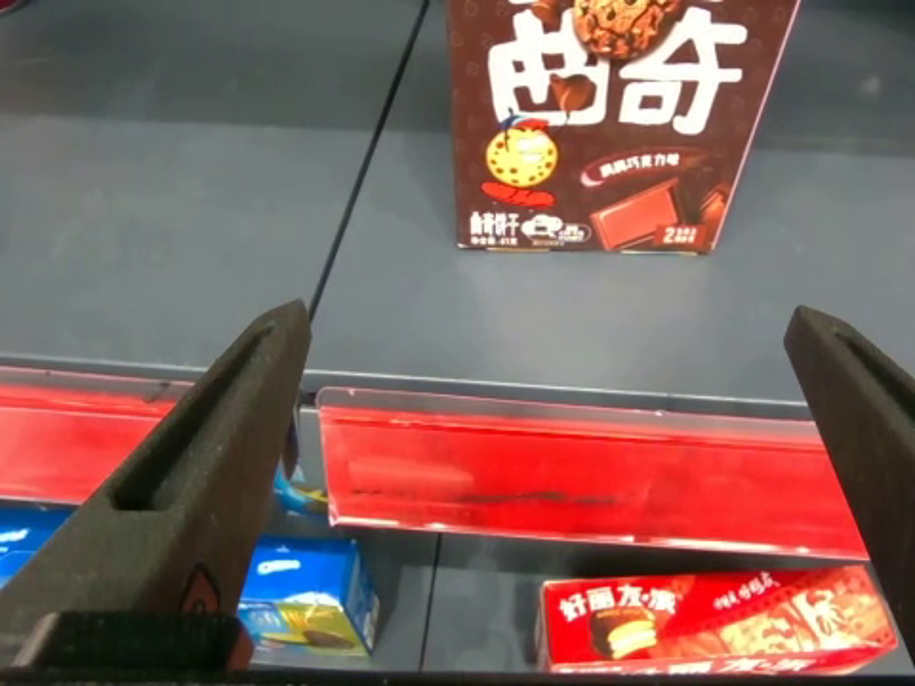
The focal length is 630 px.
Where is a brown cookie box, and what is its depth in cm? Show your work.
Location: (601, 140)
Endpoints: (454, 126), (753, 126)
Size in the image = 753 − 454 = 299 px
Real size ≈ 8.7 cm
Depth = focal length × real size ÷ size in the image = 630 × 8.7 ÷ 299 = 18.3 cm
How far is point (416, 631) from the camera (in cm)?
52.4
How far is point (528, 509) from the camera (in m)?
0.187
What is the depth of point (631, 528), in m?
0.188
